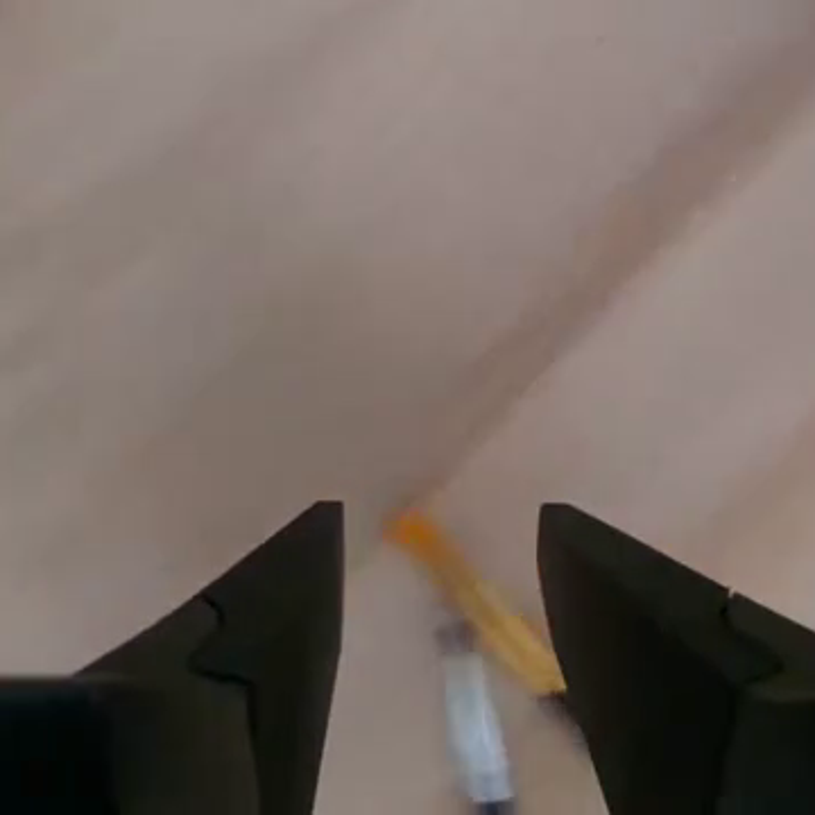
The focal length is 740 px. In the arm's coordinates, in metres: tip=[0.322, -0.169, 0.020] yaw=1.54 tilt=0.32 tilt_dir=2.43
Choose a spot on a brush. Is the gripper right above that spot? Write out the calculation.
Brush: at (469, 641)
Going straight down, the gripper lands at: (405, 504)
Offset right in the picture ≈ 0.013 m
Offset up in the picture ≈ -0.028 m
Picture right, in the arm's axes = (cos(yaw), sin(yaw)) = (cos(1.54), sin(1.54)) = (0.031, 1.000)
Picture up, in the arm's axes = (-sin(yaw), cos(yaw)) = (-1.000, 0.031)
Move = offset right × picture right + offset up × picture up = 0.013 × (0.031, 1.000) + (-0.028) × (-1.000, 0.031) = (0.028, 0.012) m
Goal = tip + move = (0.322, -0.169) + (0.028, 0.012) = (0.350, -0.157) m
Length of the move = √(0.028² + 0.012²) = 0.030 m
Lined up (within 0.02 m)? 0.030 ≥ 0.02, so no
